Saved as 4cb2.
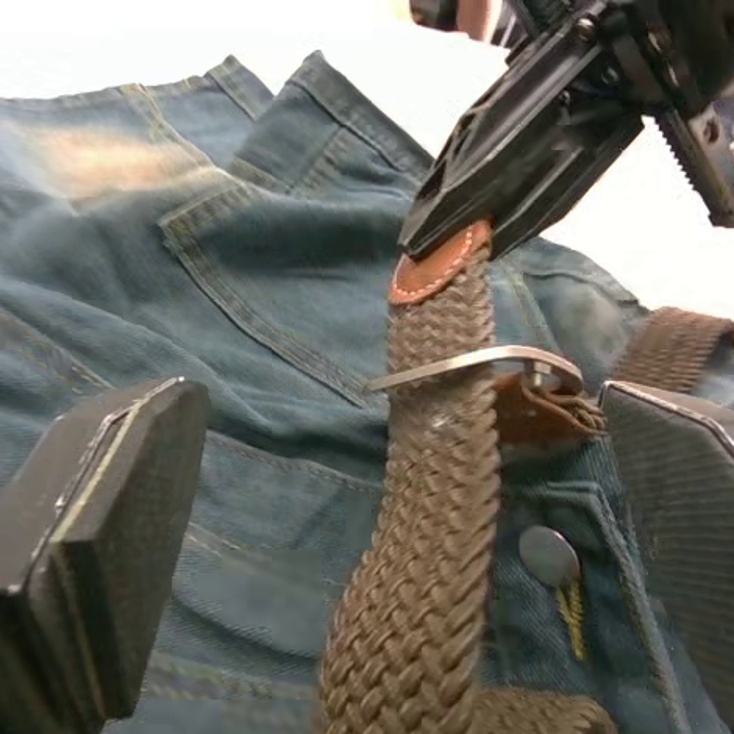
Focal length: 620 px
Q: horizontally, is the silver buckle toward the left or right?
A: Right.
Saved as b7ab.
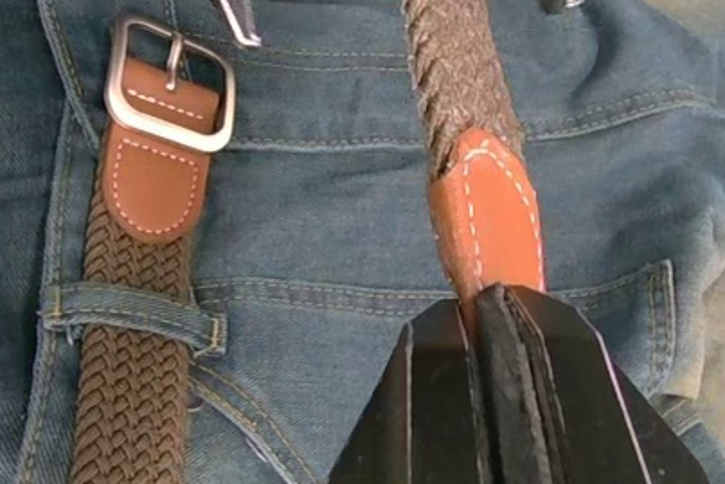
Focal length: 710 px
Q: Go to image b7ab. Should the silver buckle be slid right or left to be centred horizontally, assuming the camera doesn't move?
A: Right.
